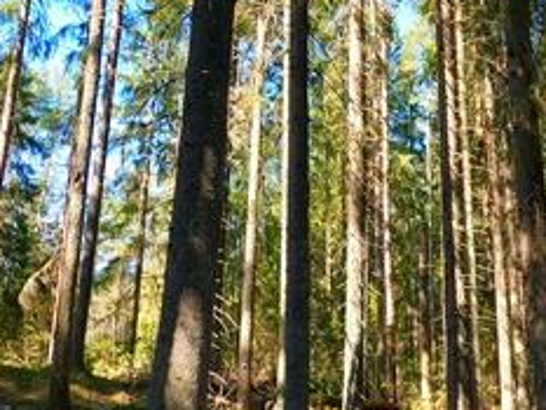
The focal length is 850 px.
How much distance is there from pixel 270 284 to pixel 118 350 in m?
7.32

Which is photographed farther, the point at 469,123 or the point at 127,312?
the point at 127,312

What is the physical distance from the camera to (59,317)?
13860mm

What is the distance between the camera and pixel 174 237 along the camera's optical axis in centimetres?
692

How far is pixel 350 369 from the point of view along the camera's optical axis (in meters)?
12.4

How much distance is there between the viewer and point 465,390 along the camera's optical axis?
600 inches

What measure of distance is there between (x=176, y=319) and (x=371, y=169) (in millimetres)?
11106

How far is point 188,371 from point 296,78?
4.77 m

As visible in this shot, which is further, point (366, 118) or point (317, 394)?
point (317, 394)

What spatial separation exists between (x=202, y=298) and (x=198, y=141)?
126cm

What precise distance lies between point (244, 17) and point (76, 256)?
537 cm

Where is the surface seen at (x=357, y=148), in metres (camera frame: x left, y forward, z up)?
(-1.35, 13.38, 0.89)

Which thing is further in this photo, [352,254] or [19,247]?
[19,247]

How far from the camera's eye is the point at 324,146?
77.5ft

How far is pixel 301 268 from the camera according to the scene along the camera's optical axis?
10343mm

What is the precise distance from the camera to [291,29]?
10846 millimetres

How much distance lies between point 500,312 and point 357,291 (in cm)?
441

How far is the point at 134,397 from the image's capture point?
17518 mm

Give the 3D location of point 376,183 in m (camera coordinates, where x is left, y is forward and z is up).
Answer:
(-2.27, 18.40, 0.46)

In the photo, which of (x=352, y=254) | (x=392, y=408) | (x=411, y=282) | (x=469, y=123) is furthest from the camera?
(x=411, y=282)

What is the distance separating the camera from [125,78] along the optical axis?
84.1 feet

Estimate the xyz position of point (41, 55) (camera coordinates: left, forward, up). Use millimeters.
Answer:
(5064, 19766, 3360)

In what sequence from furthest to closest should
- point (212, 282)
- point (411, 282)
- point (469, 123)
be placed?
point (411, 282) → point (469, 123) → point (212, 282)
